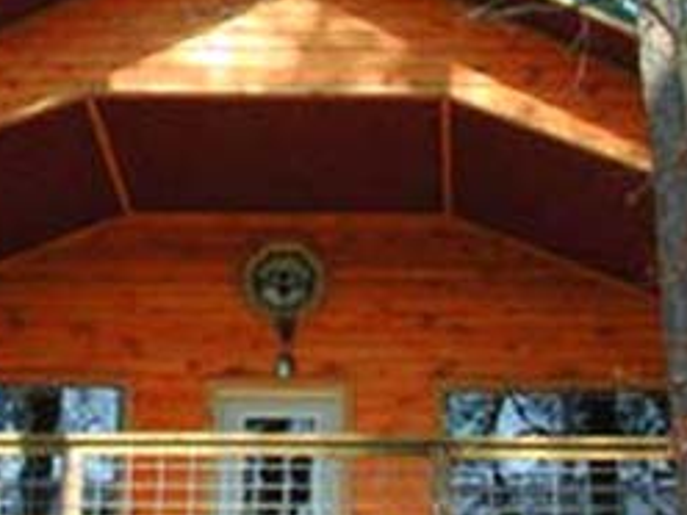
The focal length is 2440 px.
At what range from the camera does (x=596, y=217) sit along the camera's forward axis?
564 inches

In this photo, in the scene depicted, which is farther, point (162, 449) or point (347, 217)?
point (347, 217)

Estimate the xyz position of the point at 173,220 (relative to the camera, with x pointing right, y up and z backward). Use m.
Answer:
(-1.05, 0.23, -15.01)

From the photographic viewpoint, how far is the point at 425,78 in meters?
13.4

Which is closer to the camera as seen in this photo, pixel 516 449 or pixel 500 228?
pixel 516 449

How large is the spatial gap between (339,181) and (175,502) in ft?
7.06

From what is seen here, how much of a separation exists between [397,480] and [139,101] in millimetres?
2693

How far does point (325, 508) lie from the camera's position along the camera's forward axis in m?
14.2

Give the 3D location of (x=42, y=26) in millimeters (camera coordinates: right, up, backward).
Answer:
(-1679, 1292, -13584)

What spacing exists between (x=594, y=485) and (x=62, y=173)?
3614 mm

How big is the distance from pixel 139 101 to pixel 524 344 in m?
2.80

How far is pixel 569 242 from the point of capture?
1469 centimetres

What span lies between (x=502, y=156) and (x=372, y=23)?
119 cm

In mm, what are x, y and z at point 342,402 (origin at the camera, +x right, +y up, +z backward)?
(-8, -865, -14574)

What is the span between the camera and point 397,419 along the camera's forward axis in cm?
1452

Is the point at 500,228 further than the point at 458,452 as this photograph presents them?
Yes

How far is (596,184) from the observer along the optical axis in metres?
14.0

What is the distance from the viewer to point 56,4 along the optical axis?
13.6m

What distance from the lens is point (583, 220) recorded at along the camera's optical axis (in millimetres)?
14424

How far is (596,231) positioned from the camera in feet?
47.5

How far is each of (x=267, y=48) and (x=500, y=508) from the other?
292 cm
